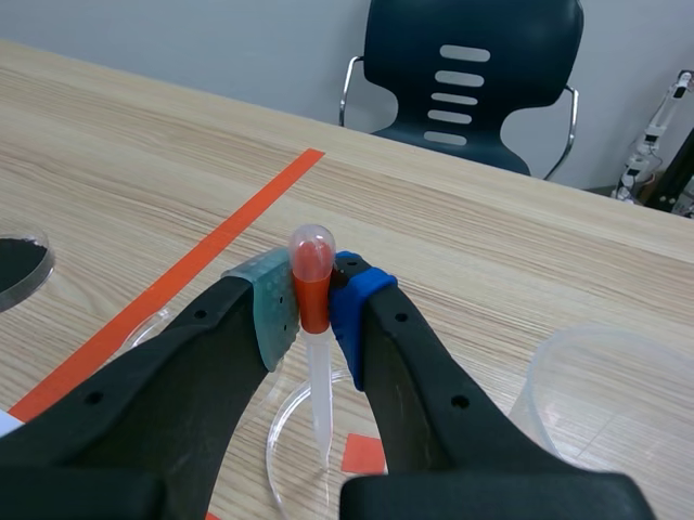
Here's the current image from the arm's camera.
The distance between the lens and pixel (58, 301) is 27 centimeters.
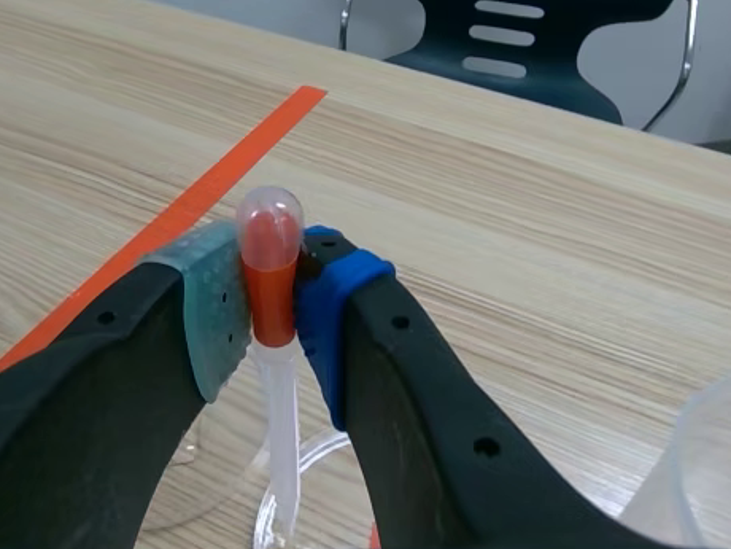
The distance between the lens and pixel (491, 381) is 27 centimeters.
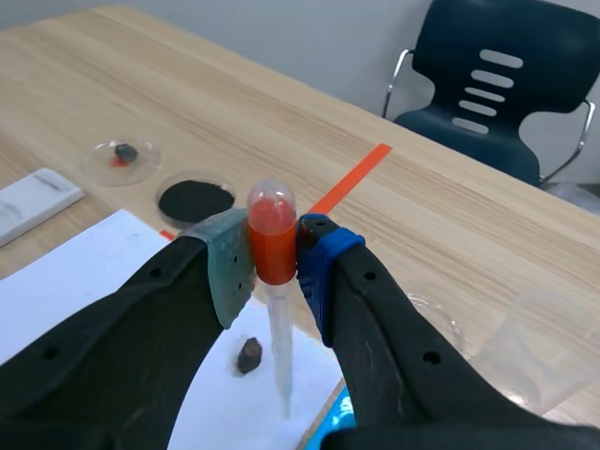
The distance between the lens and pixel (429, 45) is 107 centimeters.
